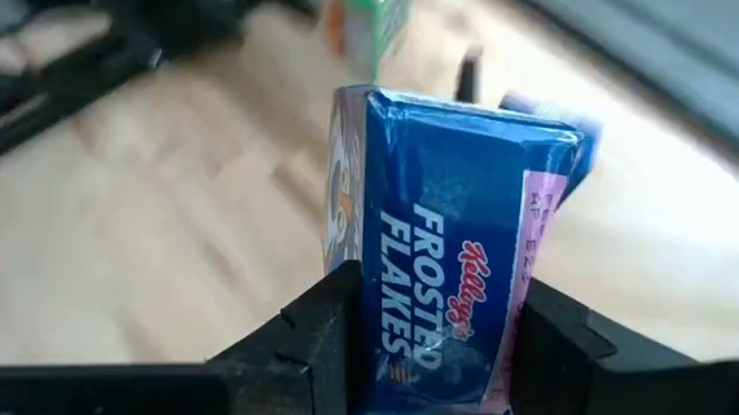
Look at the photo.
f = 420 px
> Find a blue cereal box. Give the pixel, then the depth in cm.
(451, 281), 8 centimetres
